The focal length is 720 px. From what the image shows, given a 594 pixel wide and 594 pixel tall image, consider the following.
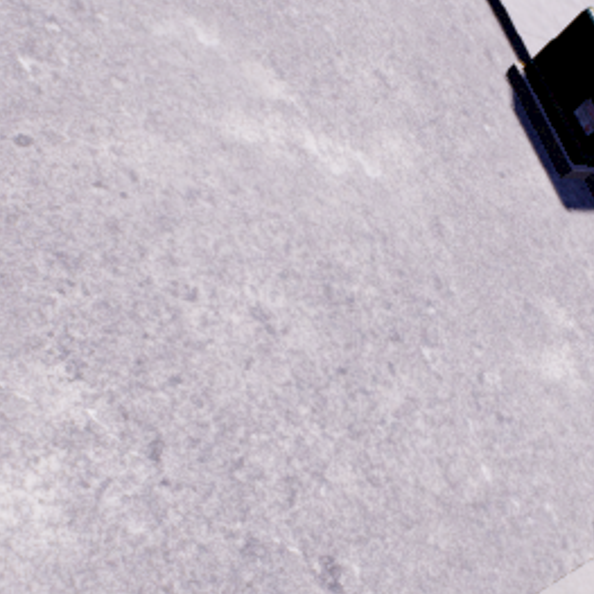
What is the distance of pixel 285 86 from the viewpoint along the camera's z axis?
6.13 meters

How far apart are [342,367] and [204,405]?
1.11m

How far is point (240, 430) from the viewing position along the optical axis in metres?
4.26

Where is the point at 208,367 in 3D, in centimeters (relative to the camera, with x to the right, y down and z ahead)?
(-51, 43, 438)

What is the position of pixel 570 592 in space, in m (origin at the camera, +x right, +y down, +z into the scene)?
(1.98, 2.14, 4.90)

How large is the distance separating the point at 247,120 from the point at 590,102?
14.0ft

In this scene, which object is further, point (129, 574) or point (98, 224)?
point (98, 224)

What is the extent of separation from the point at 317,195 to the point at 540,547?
3.15m

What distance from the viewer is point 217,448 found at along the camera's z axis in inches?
163

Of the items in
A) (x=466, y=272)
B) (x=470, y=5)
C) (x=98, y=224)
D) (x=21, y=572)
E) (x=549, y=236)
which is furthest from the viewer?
(x=470, y=5)

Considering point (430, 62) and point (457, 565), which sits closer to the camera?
point (457, 565)

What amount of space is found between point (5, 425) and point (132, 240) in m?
1.40

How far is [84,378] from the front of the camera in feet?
12.9

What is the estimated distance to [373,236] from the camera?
19.0 feet

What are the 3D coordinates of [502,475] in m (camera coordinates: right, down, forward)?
(1.55, 1.35, 5.21)

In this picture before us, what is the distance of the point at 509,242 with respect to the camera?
682cm

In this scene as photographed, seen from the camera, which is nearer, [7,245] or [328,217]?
[7,245]

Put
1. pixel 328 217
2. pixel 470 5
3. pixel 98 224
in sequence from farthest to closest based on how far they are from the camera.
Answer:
pixel 470 5, pixel 328 217, pixel 98 224

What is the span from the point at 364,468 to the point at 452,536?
2.60 ft

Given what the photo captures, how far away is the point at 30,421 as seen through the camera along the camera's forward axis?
3.69 m

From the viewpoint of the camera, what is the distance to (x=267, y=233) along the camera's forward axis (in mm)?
5183

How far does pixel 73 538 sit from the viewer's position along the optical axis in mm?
3502

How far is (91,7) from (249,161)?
148 cm
